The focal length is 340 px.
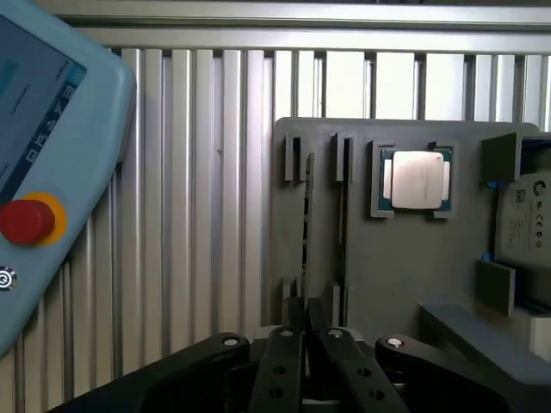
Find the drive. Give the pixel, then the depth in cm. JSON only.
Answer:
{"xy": [525, 214], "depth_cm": 22.7}

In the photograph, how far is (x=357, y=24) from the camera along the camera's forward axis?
26.5 centimetres

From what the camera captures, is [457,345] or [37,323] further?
[37,323]

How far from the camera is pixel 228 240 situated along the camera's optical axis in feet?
0.885

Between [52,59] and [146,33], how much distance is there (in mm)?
72

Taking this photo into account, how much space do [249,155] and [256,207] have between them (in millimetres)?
42

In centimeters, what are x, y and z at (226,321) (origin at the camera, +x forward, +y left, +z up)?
(27.1, 3.8, -8.9)

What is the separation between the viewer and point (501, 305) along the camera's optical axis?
23.3 cm

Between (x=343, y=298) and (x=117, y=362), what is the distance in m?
0.190

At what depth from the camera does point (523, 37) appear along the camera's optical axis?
0.266 meters

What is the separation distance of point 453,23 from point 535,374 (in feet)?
0.817

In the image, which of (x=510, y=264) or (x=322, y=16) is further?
(x=322, y=16)

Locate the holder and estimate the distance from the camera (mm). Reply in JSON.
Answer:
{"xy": [387, 283], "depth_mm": 264}

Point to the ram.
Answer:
[306, 214]

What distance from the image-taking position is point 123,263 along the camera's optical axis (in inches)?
10.60

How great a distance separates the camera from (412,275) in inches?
10.37

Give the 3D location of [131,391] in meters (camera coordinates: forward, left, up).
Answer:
(0.077, 0.033, -0.042)

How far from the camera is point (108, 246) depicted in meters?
0.269

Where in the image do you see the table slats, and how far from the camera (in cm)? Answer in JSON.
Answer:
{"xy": [197, 214], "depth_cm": 26.9}

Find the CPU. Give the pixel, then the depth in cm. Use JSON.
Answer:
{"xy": [418, 180], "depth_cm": 24.7}

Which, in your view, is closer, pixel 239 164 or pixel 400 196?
pixel 400 196

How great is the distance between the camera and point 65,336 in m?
0.274
